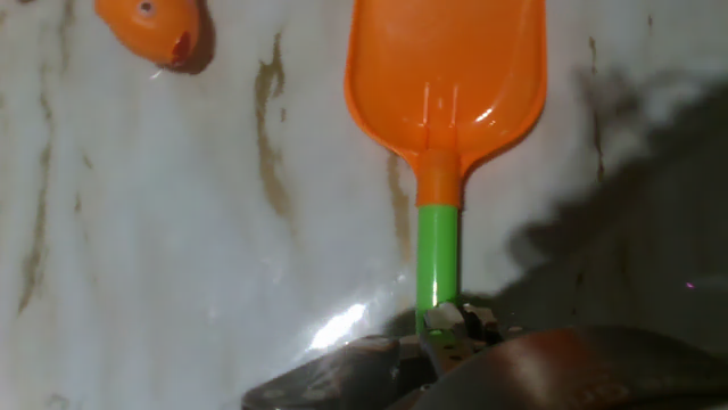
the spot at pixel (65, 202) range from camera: 12 inches.
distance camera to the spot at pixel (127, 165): 12 inches.
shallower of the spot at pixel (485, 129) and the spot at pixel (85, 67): The spot at pixel (485, 129).
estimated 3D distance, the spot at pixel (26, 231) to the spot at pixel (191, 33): 6 inches.
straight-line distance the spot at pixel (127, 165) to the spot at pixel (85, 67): 3 inches.
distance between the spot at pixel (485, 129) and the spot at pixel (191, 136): 7 inches.
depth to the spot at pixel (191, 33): 11 inches.
